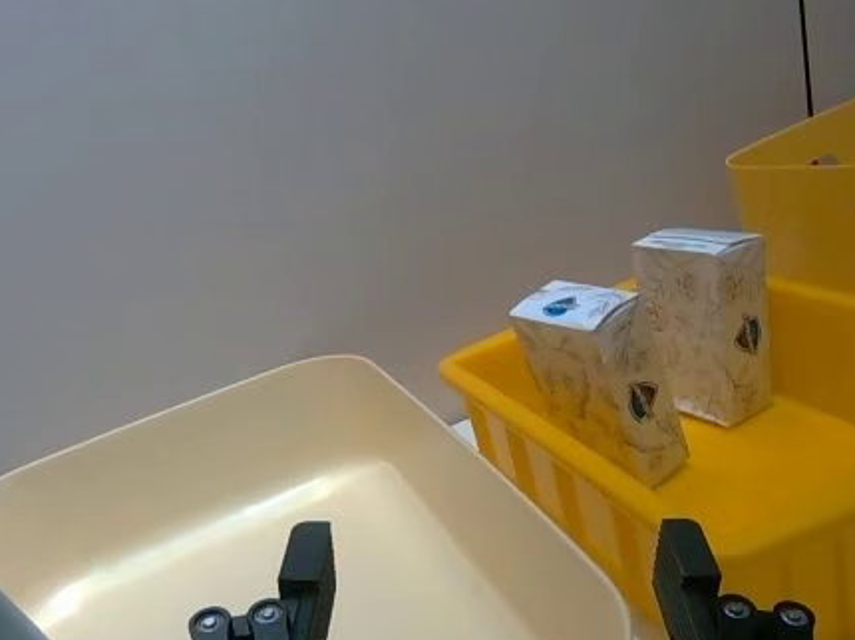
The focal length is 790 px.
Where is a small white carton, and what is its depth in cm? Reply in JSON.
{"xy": [583, 334], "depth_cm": 34.8}
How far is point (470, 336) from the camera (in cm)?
51.9
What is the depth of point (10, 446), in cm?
43.0
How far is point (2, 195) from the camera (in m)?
0.391
